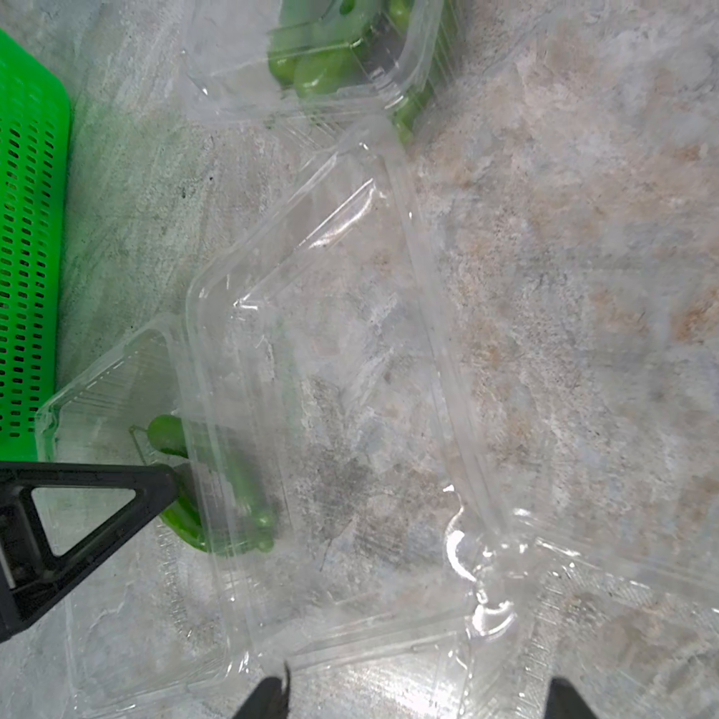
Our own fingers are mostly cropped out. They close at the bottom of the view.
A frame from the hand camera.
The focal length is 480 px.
Prompt: Before approaching the container at [332, 61], how far must I move horizontally and vertically to be lined up (m)? Format: JSON Count right and down as positive.
Response: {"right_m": -0.045, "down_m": -0.131}

